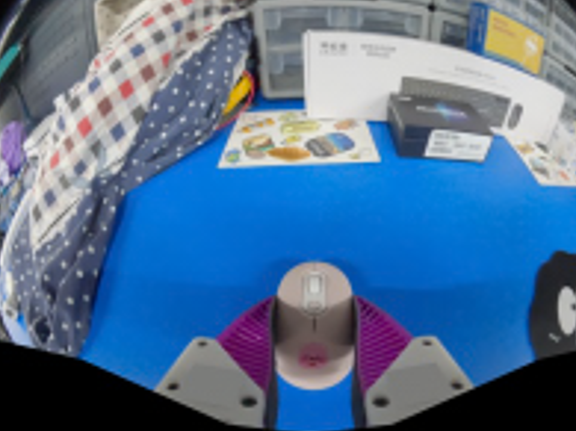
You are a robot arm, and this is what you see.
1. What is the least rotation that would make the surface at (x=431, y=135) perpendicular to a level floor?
4 deg
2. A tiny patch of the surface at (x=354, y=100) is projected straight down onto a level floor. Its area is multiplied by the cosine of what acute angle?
88 deg
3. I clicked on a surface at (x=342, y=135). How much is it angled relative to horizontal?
1 deg
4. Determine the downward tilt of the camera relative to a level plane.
50 deg
